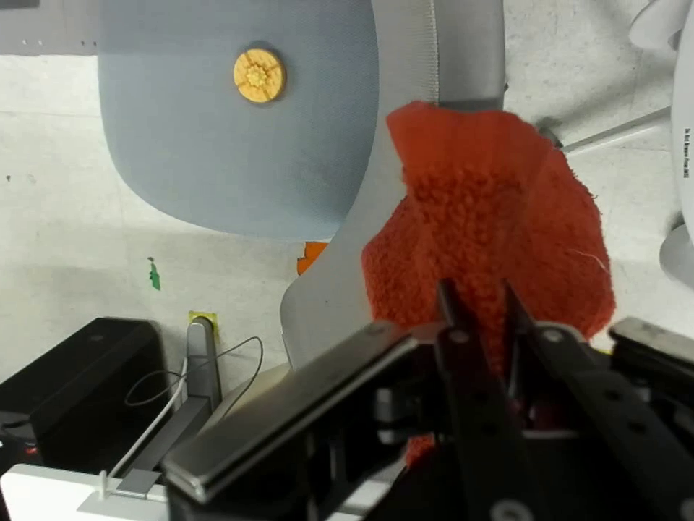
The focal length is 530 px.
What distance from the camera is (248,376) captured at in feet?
4.971

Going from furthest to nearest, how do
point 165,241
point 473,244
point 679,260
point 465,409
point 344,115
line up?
point 165,241 → point 344,115 → point 679,260 → point 473,244 → point 465,409

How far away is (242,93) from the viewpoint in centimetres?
76.2

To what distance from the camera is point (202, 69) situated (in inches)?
30.76

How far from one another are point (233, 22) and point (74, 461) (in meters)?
1.011

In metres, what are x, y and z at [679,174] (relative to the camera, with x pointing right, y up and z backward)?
(0.381, 0.099, -0.582)

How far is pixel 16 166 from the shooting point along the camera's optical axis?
4.756 feet

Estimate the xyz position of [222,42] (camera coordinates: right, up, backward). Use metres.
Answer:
(-0.174, 0.307, -0.761)

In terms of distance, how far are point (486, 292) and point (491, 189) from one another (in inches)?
1.38

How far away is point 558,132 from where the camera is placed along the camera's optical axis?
1.100 meters

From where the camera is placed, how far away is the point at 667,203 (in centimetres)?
109.0

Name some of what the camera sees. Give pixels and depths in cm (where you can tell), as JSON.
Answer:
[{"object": "grey seat", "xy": [214, 166], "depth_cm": 82.5}, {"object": "towel", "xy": [475, 181]}]

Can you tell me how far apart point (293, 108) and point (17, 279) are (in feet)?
3.971

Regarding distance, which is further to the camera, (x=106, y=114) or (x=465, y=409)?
(x=106, y=114)

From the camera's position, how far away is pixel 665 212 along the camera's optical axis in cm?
109.7

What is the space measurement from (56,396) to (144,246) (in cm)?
42.8

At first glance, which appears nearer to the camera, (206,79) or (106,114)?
(206,79)

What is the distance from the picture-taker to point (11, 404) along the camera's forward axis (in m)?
1.173
